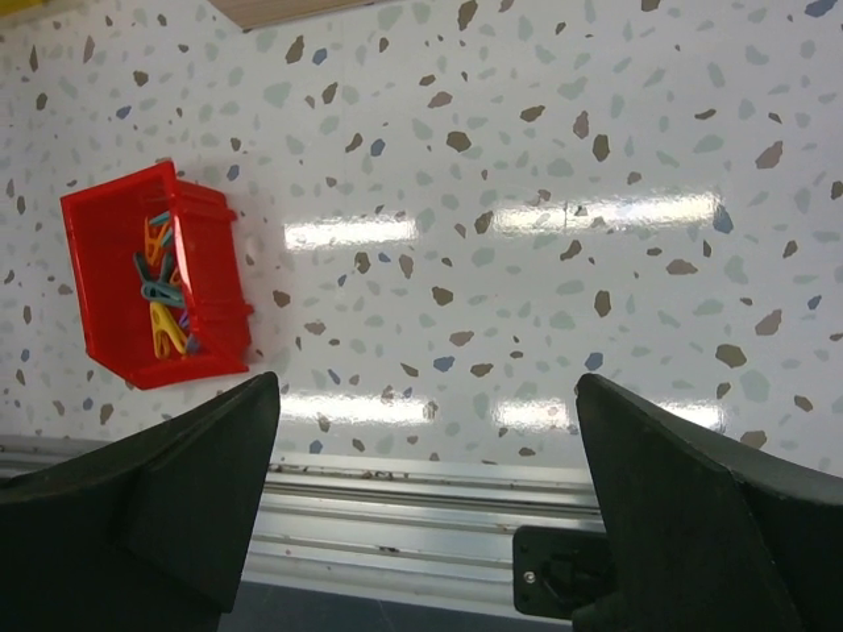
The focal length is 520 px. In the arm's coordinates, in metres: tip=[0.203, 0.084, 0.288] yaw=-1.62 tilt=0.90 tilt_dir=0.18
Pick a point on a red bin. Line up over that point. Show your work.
Red bin: pixel (107, 216)
Going straight down, the gripper lands at: (529, 342)
Gap right in the picture ≈ -0.369 m
Gap up in the picture ≈ 0.112 m
Picture right, in the arm's axes = (cos(yaw), sin(yaw)) = (cos(-1.62), sin(-1.62)) = (-0.049, -0.999)
Picture up, in the arm's axes = (-sin(yaw), cos(yaw)) = (0.999, -0.049)
Move = gap right · picture right + gap up · picture up = -0.369 · (-0.049, -0.999) + 0.112 · (0.999, -0.049) = (0.130, 0.363) m
Goal = tip + move = (0.203, 0.084) + (0.130, 0.363) = (0.333, 0.447) m
Distance to move = √(0.130² + 0.363²) = 0.386 m
Lined up before the move (within 0.02 m)? 0.386 ≥ 0.02, so no
